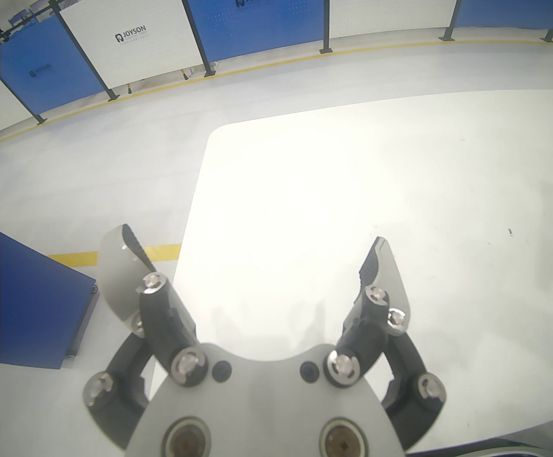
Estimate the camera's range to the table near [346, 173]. 37.0 cm
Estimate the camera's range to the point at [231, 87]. 241.6 cm
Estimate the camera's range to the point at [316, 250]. 29.5 cm
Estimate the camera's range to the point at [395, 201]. 31.9 cm
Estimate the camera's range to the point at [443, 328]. 21.6 cm
